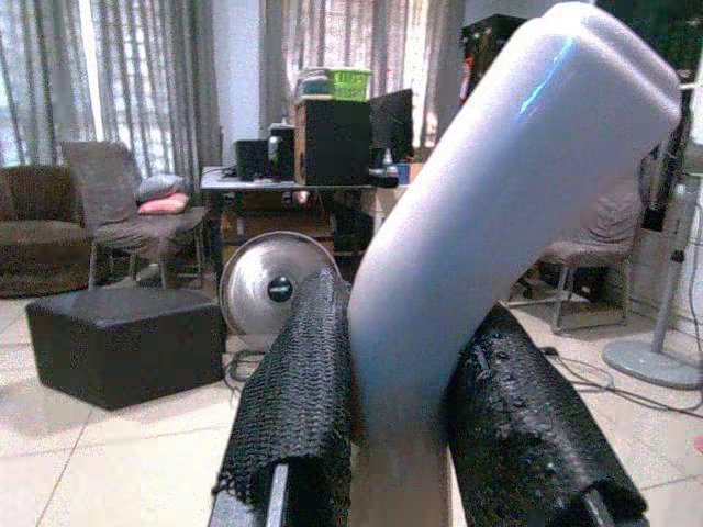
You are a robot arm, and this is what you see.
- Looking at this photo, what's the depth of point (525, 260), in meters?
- That's 0.072m.
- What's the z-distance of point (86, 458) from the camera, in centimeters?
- Around 111.2cm.
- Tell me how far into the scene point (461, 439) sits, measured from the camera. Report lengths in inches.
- 2.6in, roughly.
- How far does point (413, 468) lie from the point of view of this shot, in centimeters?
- The camera is 7.7cm from point (413, 468).
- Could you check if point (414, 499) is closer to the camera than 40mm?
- No
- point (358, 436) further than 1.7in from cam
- Yes
